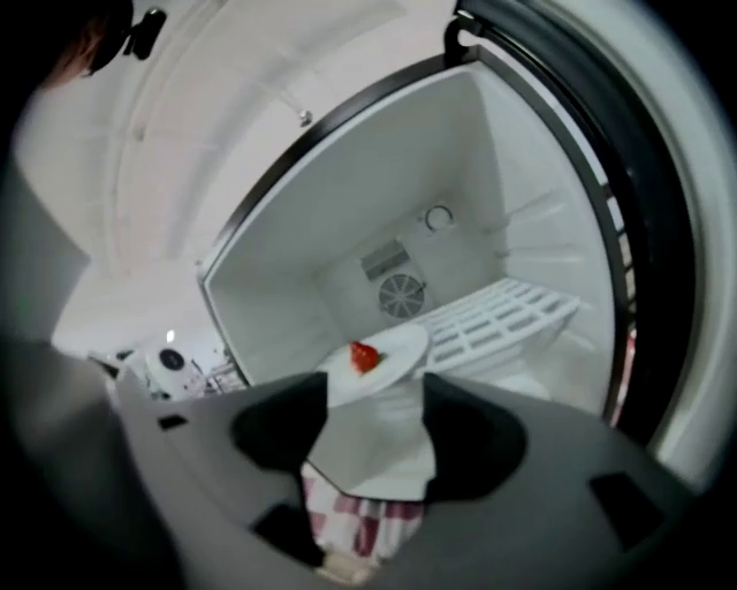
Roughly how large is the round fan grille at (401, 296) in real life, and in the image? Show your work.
Actual size ≈ 8.3 cm
Edges: (401, 273), (401, 318)
Apparent size = 318 - 273 = 45 px
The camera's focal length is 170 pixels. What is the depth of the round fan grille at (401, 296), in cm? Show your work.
Distance from the camera = focal length × actual size / apparent size = 170 × 8.3 / 45 = 31.4 cm
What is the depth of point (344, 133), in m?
0.097
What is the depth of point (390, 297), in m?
0.316
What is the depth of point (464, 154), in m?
0.157
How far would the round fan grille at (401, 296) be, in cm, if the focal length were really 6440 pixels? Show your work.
Distance from the camera = focal length × actual size / apparent size = 6440 × 8.3 / 45 = 1187.8 cm
